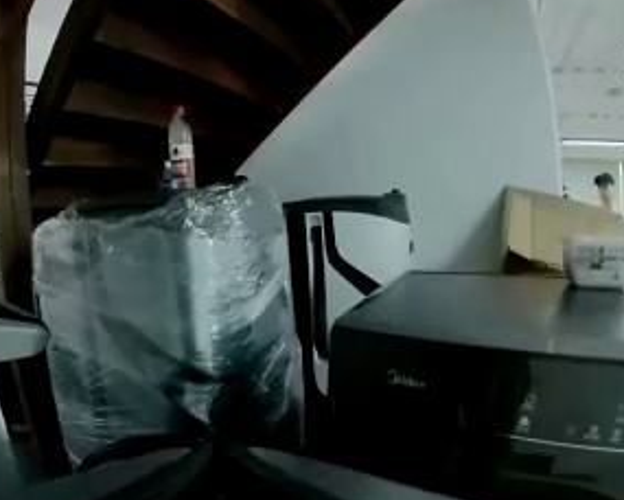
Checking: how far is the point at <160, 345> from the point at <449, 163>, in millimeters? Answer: Approximately 1545 mm
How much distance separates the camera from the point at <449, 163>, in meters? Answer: Approximately 1.632 m
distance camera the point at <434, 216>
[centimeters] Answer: Approximately 168.4 cm
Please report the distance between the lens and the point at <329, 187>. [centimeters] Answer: Approximately 184.6 cm
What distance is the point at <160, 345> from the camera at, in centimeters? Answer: Approximately 61.4 cm
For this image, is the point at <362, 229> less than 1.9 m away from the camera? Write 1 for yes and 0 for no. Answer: 1
